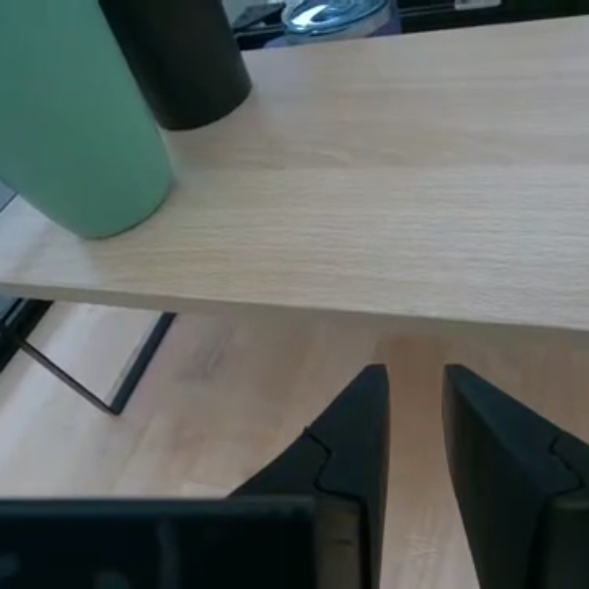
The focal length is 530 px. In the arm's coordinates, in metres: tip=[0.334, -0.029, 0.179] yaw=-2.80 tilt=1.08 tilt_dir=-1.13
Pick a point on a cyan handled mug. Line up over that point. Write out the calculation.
Cyan handled mug: pixel (8, 66)
Where the gripper would land: (436, 475)
Error right in the image ≈ -0.126 m
Error up in the image ≈ 0.118 m
Image right, in the arm's axes = (cos(yaw), sin(yaw)) = (cos(-2.80), sin(-2.80)) = (-0.942, -0.335)
Image up, in the arm's axes = (-sin(yaw), cos(yaw)) = (0.335, -0.942)
Move = error right * image right + error up * image up = -0.126 * (-0.942, -0.335) + 0.118 * (0.335, -0.942) = (0.158, -0.069) m
New position = tip + move = (0.334, -0.029) + (0.158, -0.069) = (0.492, -0.098) m
Distance to move = sqrt(0.158^2 + (-0.069)^2) = 0.172 m
Lined up already (within 0.02 m)? 0.172 >= 0.02, so no
